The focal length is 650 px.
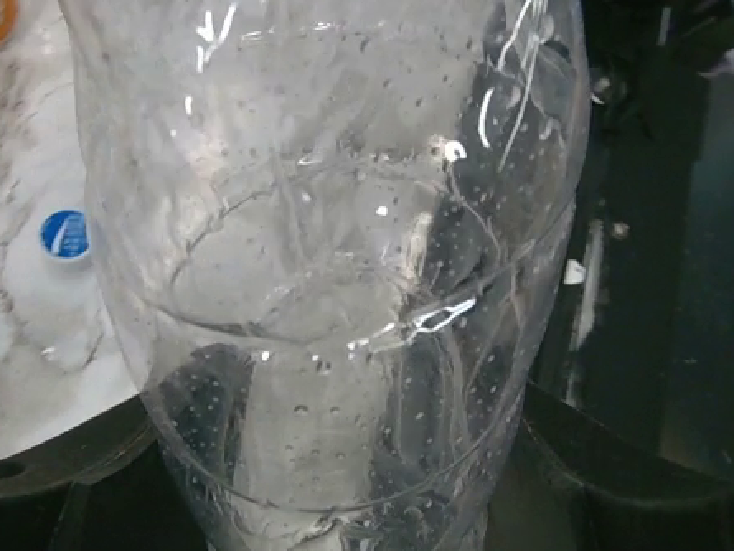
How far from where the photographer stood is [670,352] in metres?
0.385

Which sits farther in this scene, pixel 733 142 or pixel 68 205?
pixel 733 142

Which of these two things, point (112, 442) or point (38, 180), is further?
point (38, 180)

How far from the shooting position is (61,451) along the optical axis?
0.083 m

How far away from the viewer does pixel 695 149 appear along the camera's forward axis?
1.402 feet

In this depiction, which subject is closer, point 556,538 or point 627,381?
point 556,538

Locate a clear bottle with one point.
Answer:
[325,276]

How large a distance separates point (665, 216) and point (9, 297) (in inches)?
14.94

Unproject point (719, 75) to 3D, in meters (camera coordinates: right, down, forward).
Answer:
(0.252, -0.143, 0.451)

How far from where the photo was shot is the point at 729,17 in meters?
0.456

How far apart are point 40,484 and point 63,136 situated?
312 millimetres

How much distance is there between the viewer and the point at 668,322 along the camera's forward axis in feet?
1.278

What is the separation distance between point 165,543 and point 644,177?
0.393 metres

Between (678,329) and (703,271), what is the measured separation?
0.148 ft

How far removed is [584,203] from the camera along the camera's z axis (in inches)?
15.72

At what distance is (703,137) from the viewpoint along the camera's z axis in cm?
43.3

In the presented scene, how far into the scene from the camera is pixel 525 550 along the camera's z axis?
87mm

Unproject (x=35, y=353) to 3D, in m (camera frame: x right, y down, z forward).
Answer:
(-0.158, 0.037, 0.310)
